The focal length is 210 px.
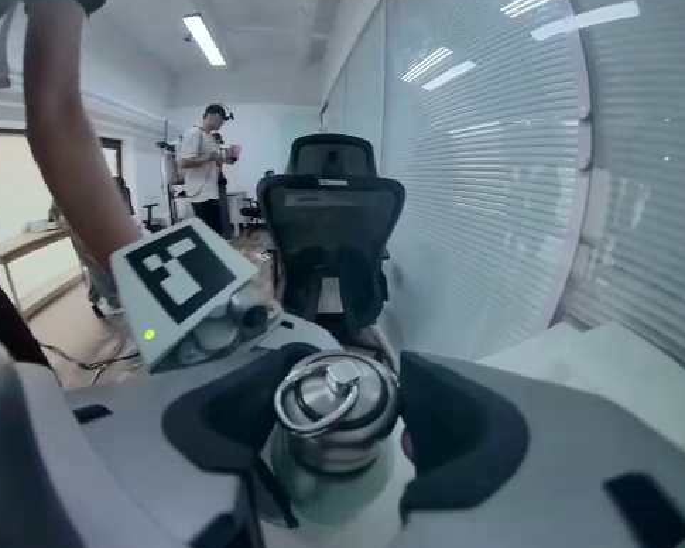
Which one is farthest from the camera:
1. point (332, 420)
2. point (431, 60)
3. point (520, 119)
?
point (431, 60)

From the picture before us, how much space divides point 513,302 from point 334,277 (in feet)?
1.845

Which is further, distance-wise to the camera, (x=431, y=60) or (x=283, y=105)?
(x=283, y=105)

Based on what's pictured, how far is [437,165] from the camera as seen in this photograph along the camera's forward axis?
0.690 metres

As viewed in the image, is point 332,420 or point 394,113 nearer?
point 332,420

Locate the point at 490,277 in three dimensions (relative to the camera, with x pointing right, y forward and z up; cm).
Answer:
(41.5, 53.2, -1.8)

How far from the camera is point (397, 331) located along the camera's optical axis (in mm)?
1130

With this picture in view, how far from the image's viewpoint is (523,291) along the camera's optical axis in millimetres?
431

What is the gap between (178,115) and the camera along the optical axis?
2.669 meters

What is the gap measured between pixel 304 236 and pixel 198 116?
4192mm

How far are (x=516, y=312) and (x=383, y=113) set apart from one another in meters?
1.193

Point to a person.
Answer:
(206, 165)

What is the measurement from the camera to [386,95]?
95.5 centimetres

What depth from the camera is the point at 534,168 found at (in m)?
0.350

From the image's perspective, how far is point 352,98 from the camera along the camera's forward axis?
1503 mm

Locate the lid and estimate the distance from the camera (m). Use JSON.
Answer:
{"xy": [332, 397], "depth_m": 0.080}

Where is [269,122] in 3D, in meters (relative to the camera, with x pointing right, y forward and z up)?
(-1.338, 3.155, 2.708)

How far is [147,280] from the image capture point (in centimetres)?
9.4

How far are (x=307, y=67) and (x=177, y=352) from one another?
462.9cm
